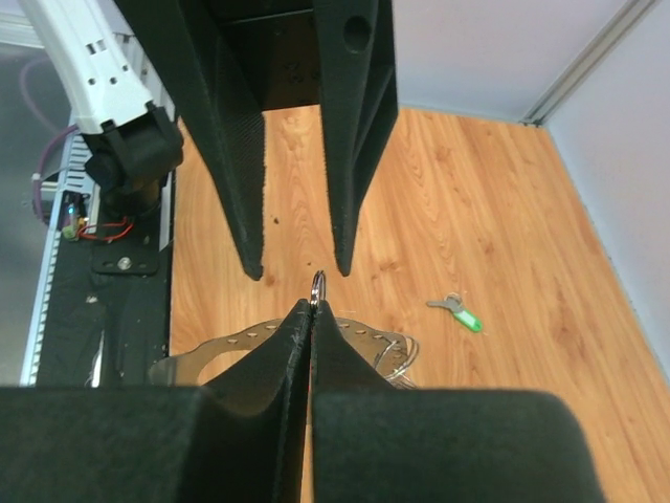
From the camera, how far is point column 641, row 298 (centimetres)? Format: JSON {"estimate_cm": 73.5}
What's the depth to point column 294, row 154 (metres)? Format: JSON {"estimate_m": 0.673}
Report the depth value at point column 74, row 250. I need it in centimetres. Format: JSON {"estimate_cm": 49.6}
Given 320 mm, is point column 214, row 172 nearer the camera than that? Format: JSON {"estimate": true}
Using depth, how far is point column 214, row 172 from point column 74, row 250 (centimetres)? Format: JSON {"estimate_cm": 42.5}
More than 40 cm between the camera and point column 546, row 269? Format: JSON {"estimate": true}
